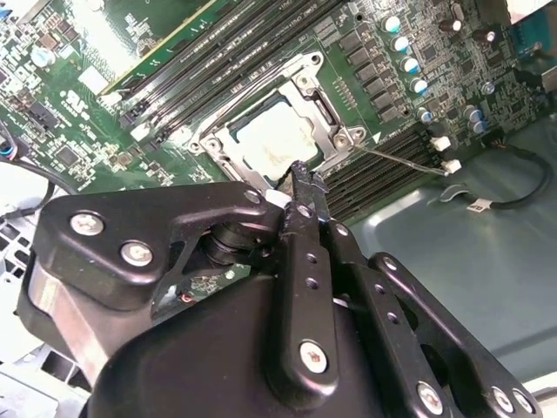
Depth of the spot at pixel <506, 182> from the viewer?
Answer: That's 21.0 centimetres.
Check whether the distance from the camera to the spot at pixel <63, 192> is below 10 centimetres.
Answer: Nope
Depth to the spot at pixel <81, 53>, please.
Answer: Looks like 19.6 centimetres.
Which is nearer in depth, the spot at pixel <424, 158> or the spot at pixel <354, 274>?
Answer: I'd say the spot at pixel <354, 274>.
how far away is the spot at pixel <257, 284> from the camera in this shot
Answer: The spot at pixel <257, 284> sits about 8.4 centimetres away.
